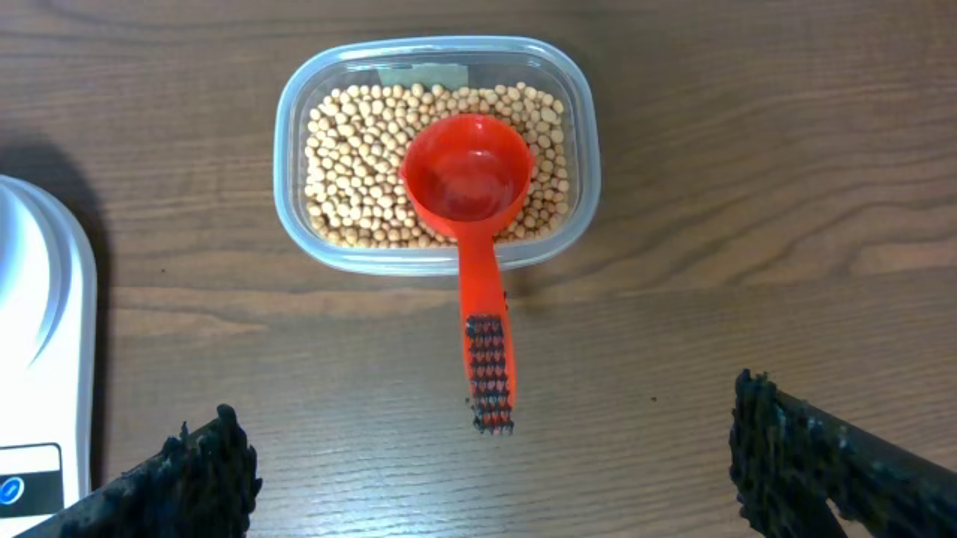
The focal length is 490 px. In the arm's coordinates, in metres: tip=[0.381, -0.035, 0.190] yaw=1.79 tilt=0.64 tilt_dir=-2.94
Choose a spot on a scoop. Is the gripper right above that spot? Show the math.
Scoop: pixel (470, 162)
Going straight down, the gripper lands at: (471, 404)
Gap right in the picture ≈ -0.002 m
Gap up in the picture ≈ 0.126 m
Picture right, in the arm's axes = (cos(yaw), sin(yaw)) = (cos(1.79), sin(1.79)) = (-0.217, 0.976)
Picture up, in the arm's axes = (-sin(yaw), cos(yaw)) = (-0.976, -0.217)
Move = gap right × picture right + gap up × picture up = -0.002 × (-0.217, 0.976) + 0.126 × (-0.976, -0.217) = (-0.123, -0.029) m
Goal = tip + move = (0.381, -0.035) + (-0.123, -0.029) = (0.258, -0.064) m
Distance to move = √((-0.123)² + (-0.029)²) = 0.126 m
Lined up (within 0.02 m)? 0.126 ≥ 0.02, so no
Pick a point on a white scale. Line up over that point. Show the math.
White scale: pixel (48, 271)
Going straight down, the gripper lands at: (471, 404)
Gap right in the picture ≈ -0.235 m
Gap up in the picture ≈ 0.066 m
Picture right, in the arm's axes = (cos(yaw), sin(yaw)) = (cos(1.79), sin(1.79)) = (-0.217, 0.976)
Picture up, in the arm's axes = (-sin(yaw), cos(yaw)) = (-0.976, -0.217)
Move = gap right × picture right + gap up × picture up = -0.235 × (-0.217, 0.976) + 0.066 × (-0.976, -0.217) = (-0.013, -0.244) m
Goal = tip + move = (0.381, -0.035) + (-0.013, -0.244) = (0.368, -0.279) m
Distance to move = √((-0.013)² + (-0.244)²) = 0.244 m
Lined up to begin with (within 0.02 m)? 0.244 ≥ 0.02, so no
